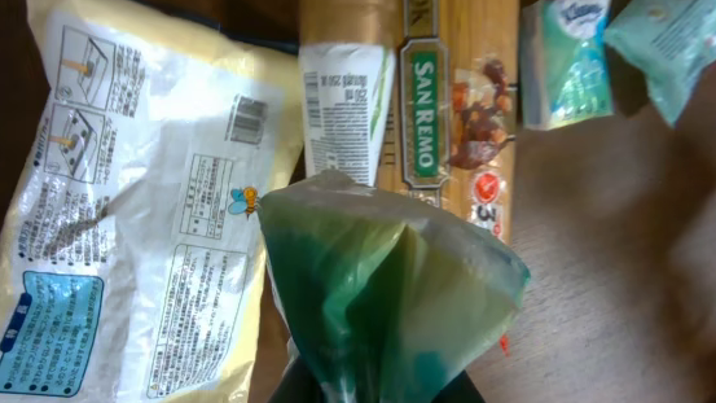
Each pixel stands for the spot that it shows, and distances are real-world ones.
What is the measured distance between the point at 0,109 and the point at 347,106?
0.18 metres

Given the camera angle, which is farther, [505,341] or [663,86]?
[505,341]

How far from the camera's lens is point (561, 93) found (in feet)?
0.79

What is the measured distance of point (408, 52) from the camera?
8.93 inches

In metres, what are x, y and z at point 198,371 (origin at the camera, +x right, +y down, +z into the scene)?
(-0.088, 0.094, 0.234)

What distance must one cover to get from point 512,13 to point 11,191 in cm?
28.7

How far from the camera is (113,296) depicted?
21.1cm

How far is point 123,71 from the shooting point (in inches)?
7.69

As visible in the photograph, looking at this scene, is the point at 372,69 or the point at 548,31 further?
the point at 548,31

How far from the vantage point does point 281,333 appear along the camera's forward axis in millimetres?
270

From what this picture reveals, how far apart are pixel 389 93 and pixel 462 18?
0.06 meters

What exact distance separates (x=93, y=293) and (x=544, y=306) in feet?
0.94

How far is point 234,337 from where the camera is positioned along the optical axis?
240 millimetres

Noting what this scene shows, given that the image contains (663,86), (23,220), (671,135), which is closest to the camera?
(23,220)

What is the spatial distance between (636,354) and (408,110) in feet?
0.95

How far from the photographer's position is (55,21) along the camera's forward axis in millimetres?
184

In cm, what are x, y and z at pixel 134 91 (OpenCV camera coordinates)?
(-10.3, -5.1, 19.9)

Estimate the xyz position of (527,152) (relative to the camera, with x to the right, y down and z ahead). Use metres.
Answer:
(0.116, -0.034, 0.282)

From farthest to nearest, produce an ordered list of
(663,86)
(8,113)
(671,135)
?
(671,135) > (663,86) > (8,113)

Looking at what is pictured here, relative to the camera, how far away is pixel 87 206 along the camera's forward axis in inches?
7.90

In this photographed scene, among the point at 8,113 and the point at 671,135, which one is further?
the point at 671,135

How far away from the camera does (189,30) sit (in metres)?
0.21

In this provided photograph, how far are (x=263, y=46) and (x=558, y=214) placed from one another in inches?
8.88
